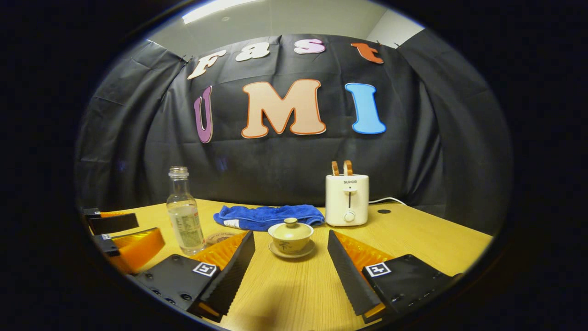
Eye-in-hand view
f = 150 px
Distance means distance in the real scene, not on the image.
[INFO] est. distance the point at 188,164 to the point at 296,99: 618 millimetres
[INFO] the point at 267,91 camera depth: 474 millimetres
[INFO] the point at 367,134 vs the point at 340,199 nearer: The point at 340,199
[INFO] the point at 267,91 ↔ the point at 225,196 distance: 536 millimetres
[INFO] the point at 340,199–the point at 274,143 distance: 302 millimetres
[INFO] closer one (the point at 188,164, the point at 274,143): The point at 274,143
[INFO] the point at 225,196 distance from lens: 616 millimetres
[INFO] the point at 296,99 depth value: 475 millimetres
